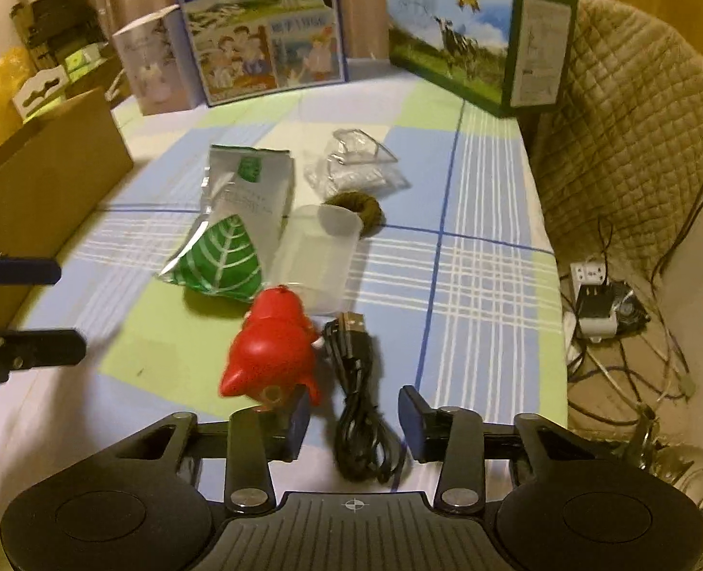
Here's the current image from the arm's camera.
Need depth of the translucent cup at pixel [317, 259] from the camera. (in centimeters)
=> 26.5 cm.
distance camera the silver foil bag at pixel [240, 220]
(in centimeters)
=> 24.9 cm.
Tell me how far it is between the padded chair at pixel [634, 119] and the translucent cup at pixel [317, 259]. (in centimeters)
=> 61.4 cm.
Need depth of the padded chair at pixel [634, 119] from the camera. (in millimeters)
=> 432 mm.
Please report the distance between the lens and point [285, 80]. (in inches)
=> 18.8 in.
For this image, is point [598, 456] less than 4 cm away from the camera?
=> Nope.
